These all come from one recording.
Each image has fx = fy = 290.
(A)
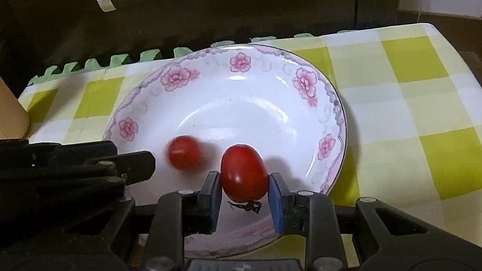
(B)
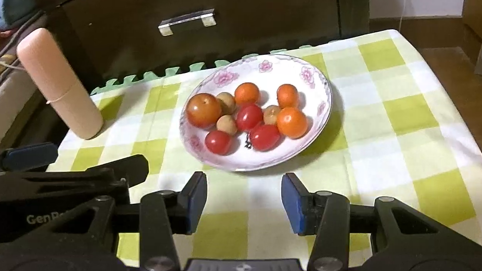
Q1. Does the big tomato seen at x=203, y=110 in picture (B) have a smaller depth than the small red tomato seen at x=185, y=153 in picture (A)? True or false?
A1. false

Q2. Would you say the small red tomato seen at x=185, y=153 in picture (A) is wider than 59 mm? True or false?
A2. false

